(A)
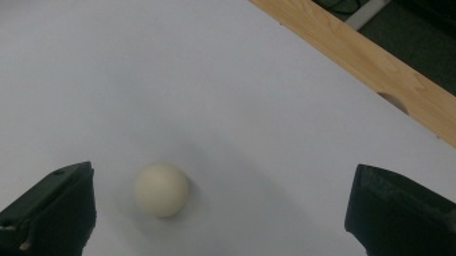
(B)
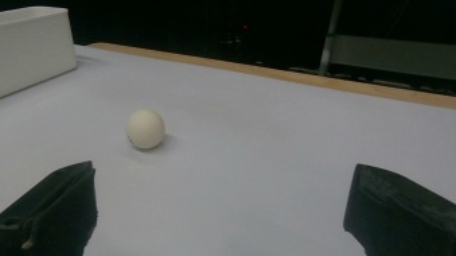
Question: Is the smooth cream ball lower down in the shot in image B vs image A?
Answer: no

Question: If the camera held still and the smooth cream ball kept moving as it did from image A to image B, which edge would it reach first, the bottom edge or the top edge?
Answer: the top edge

